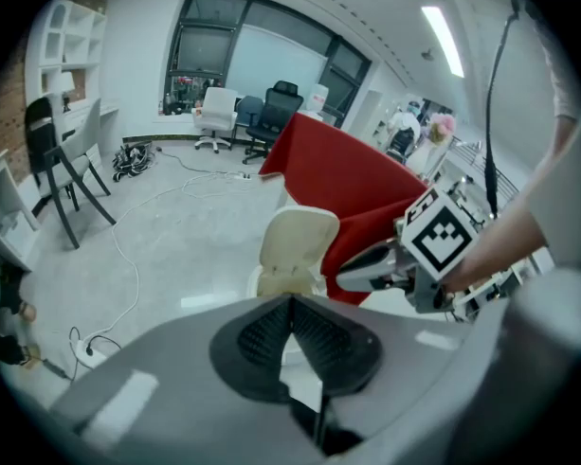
**Need the camera-distance difference: the surface at (297, 137) minus the surface at (354, 186). Answer in millimeters. Say it as you would aloud.**
One hundred eighty-seven millimetres.

**Need the camera-distance difference: the surface at (256, 211) minus the surface at (221, 243). Answer in millimeters. Say it as you would aloud.**
Two hundred eighty-eight millimetres.

**Need the camera-distance difference: the surface at (271, 192) minus the surface at (244, 239). Answer in millimeters. Say it as you would aloud.**
Four hundred fifty-five millimetres.

**Camera distance of the surface at (337, 123)? Answer in millimeters. Say it as you would aloud.**
Two thousand seven hundred ninety-five millimetres.

**Measure the surface at (354, 186) to the surface at (244, 239), straight line. Answer in millimeters. Say it as you would aloud.**
Eight hundred twelve millimetres.

